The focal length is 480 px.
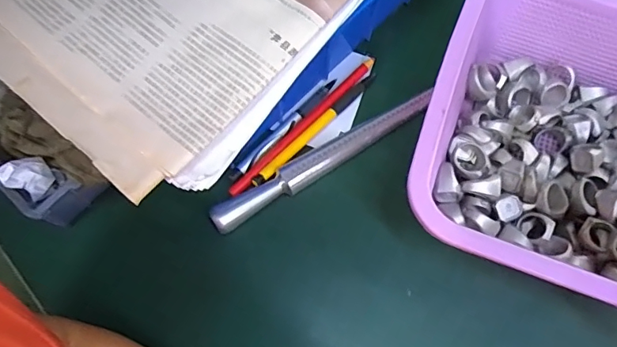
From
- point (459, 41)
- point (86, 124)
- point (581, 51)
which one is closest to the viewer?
point (86, 124)

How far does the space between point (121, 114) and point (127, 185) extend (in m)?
0.046

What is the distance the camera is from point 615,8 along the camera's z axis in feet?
1.187

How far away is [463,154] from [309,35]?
15.4cm

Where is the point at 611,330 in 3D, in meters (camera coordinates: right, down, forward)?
(0.223, 0.115, 0.351)

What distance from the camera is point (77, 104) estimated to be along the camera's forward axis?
28.8 cm

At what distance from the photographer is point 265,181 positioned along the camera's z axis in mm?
374

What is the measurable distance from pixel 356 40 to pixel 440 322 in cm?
24.4

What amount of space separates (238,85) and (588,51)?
0.289 metres

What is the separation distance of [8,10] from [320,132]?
232 mm

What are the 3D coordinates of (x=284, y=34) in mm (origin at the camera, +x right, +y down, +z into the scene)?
(-15, -88, 303)

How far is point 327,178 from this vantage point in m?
0.379

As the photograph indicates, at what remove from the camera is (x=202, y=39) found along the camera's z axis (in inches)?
12.12

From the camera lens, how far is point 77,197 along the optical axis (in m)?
0.336

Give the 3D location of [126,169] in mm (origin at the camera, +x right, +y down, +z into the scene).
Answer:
(-106, -2, 279)

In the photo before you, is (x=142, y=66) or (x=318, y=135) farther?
(x=318, y=135)

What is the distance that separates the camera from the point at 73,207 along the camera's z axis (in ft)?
1.123

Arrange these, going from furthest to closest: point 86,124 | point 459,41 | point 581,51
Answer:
point 581,51 → point 459,41 → point 86,124

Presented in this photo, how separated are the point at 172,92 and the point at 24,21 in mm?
106

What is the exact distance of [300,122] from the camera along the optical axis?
39.5 centimetres

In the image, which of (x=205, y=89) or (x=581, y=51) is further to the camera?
(x=581, y=51)

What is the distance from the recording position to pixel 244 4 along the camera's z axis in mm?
312
